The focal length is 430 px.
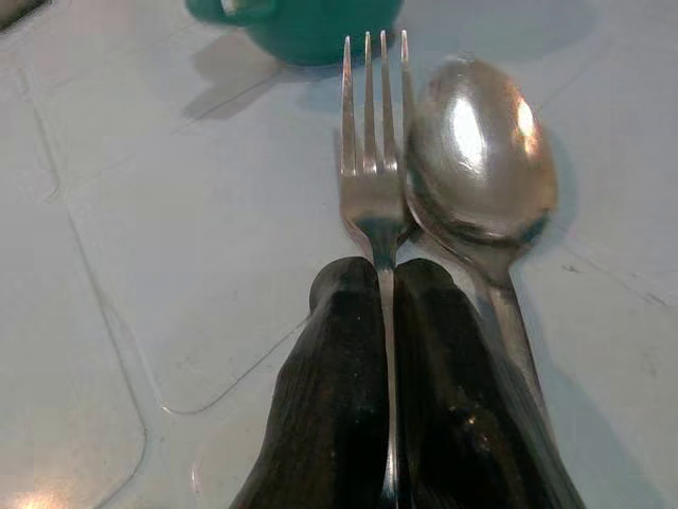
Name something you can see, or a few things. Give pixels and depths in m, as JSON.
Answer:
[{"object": "fork", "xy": [373, 159], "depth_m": 0.132}, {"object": "spoon", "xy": [481, 147], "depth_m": 0.109}, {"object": "teal cup", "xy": [302, 27], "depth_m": 0.157}]

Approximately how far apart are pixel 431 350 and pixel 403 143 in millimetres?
74

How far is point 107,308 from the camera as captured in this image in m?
0.116

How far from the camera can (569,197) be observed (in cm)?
11.7

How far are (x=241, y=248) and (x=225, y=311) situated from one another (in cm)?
2.0

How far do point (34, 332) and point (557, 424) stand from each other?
12.9cm

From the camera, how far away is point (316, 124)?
0.501 feet

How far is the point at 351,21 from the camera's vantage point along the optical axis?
0.522 ft

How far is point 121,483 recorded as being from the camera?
0.087 metres

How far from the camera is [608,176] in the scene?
0.120 metres

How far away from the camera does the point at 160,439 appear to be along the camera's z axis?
0.303 ft

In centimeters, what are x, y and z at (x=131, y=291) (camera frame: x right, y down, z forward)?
(-5.7, 1.2, 11.9)

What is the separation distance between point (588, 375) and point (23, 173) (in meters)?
0.193

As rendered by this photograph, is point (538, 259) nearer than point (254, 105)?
Yes

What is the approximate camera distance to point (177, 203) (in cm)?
13.8

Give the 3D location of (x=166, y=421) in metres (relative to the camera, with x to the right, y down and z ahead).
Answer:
(-0.038, 0.038, 0.095)

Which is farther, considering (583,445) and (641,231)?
(641,231)

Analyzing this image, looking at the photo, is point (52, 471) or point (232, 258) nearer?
point (52, 471)
